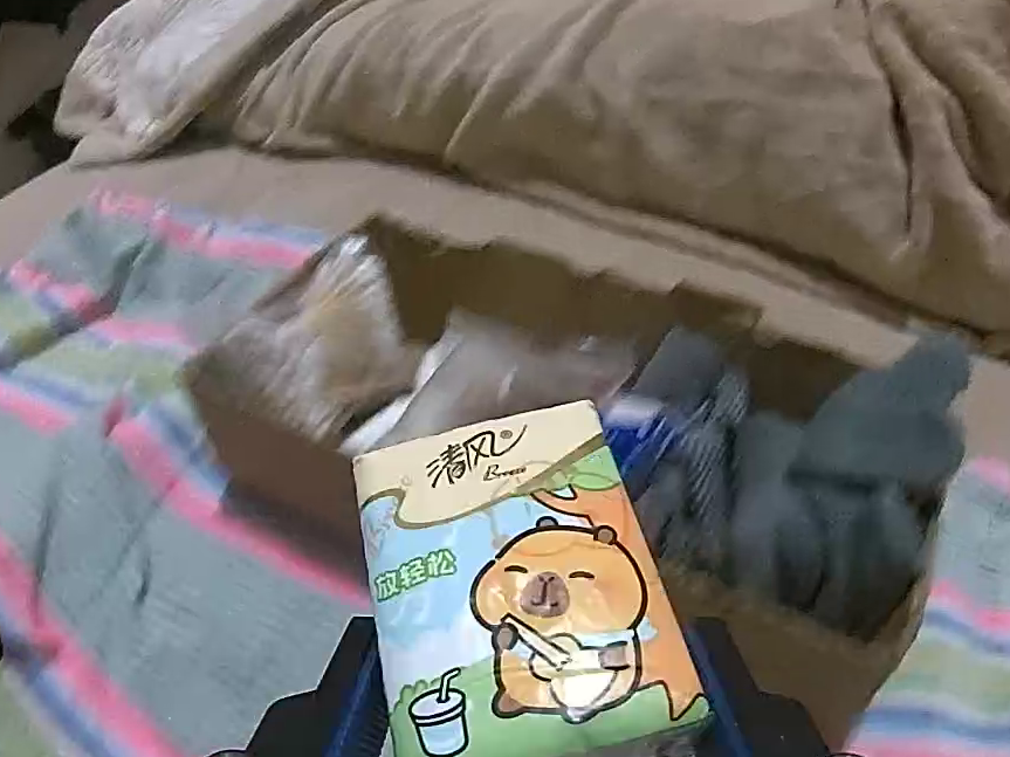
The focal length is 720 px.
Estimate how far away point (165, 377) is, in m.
0.332
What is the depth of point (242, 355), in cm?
24.5
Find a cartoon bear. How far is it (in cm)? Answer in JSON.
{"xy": [556, 605], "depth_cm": 10.4}
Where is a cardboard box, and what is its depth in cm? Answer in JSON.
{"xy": [549, 298], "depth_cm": 29.6}
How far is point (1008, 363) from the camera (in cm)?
40.4
